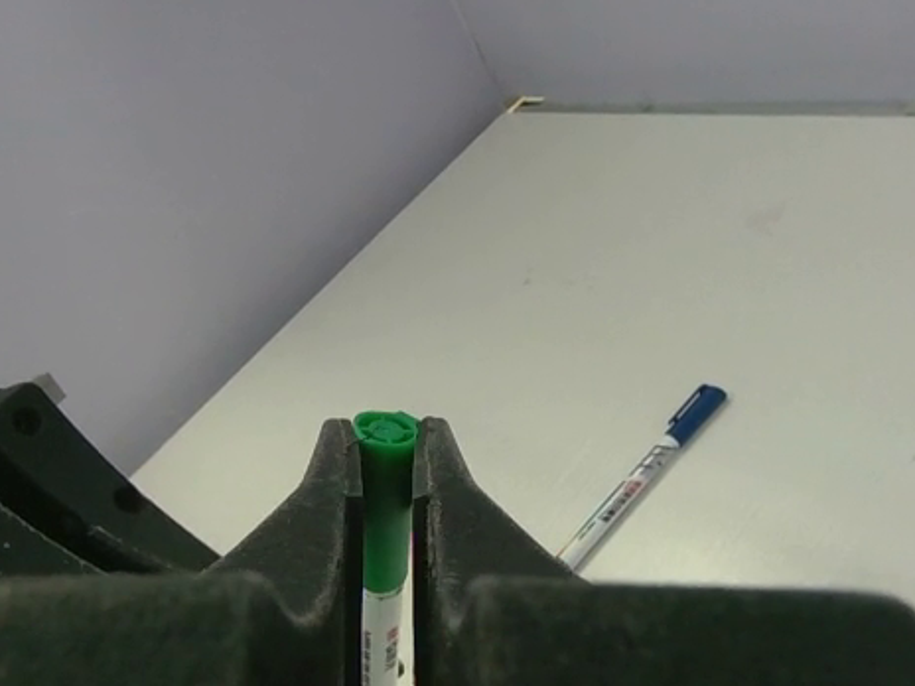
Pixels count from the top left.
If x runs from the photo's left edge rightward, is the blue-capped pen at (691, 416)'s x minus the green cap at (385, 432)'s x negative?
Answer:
no
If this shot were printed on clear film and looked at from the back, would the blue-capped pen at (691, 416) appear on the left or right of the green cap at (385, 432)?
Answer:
left
